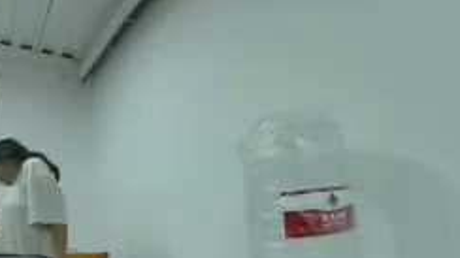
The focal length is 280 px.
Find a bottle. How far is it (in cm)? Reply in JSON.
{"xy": [304, 206], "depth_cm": 57.9}
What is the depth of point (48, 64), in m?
2.865
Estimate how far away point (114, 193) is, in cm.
213.3
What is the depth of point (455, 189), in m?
0.575
